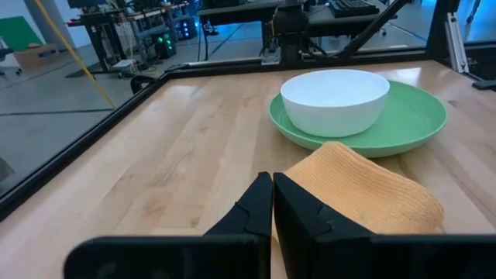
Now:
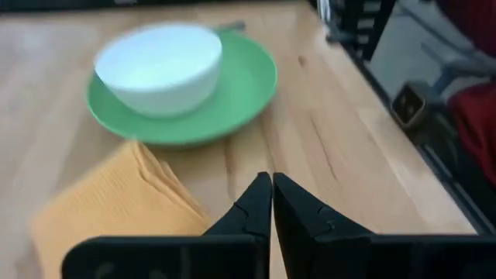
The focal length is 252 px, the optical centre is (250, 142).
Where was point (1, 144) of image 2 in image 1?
[203, 148]
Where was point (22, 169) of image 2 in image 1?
[222, 165]
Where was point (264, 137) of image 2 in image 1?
[440, 160]
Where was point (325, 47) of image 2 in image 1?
[477, 93]
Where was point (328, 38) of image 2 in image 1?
[476, 86]
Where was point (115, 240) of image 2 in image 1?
on the gripper
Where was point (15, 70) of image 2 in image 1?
[201, 105]
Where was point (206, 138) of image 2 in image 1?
[392, 147]
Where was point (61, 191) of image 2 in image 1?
hidden
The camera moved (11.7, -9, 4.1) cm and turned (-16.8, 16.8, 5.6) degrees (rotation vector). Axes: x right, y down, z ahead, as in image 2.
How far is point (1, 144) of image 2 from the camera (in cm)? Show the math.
In image 1: (203, 148)
Lens distortion: small
Corrected for the turn = (203, 148) rotated by (16.8, -16.8, -5.6) degrees = (113, 78)
Disparity in x = 113 - 1 = 112 px
Pixels from centre = 113 - 250 = -137 px
Depth = (focal length * move right - pixels from centre * move ahead) / disparity = (252 * 11.7 - (-137) * 4.1) / 112 = (2948.4 - (-561.7)) / 112 = 3510.1 / 112 = 31.3 cm
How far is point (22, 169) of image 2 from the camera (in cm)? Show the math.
In image 1: (222, 165)
Lens distortion: small
Corrected for the turn = (222, 165) rotated by (16.8, -16.8, -5.6) degrees = (140, 96)
Disparity in x = 140 - 22 = 118 px
Pixels from centre = 140 - 250 = -110 px
Depth = (focal length * move right - pixels from centre * move ahead) / disparity = (252 * 11.7 - (-110) * 4.1) / 118 = (2948.4 - (-451)) / 118 = 3399.4 / 118 = 28.8 cm
